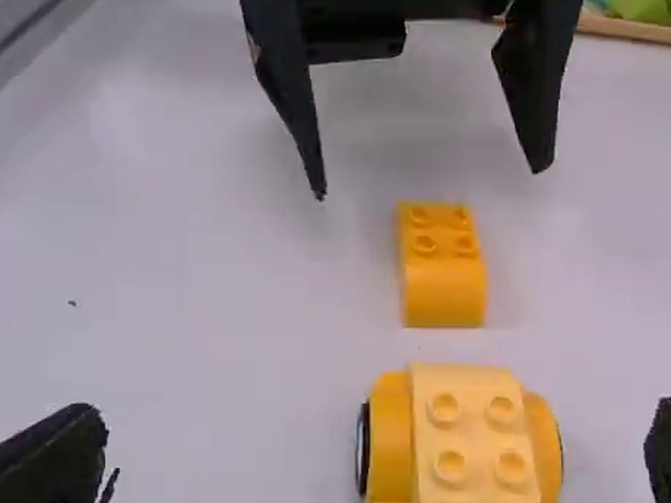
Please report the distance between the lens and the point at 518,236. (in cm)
roughly 26.4 centimetres
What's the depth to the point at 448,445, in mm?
roughly 153 millimetres
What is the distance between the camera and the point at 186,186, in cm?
roughly 27.6 centimetres
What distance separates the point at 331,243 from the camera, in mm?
roughly 256 millimetres
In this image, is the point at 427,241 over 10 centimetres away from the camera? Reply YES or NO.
YES
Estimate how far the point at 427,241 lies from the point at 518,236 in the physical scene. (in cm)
roughly 6.0 centimetres
